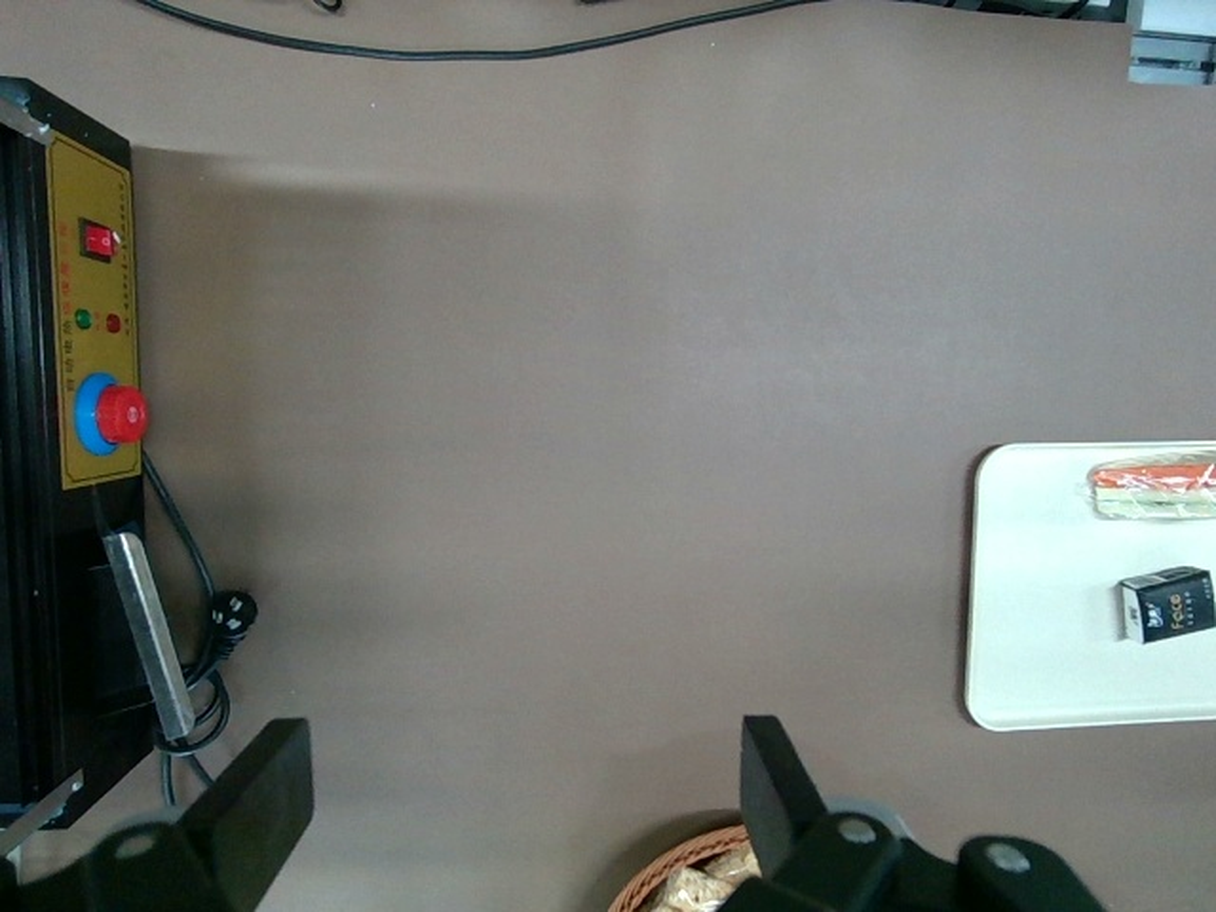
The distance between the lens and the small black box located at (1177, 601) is 63.3 cm.
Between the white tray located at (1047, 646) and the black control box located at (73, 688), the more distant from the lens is the white tray.
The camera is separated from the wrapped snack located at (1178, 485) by 63.5 cm.
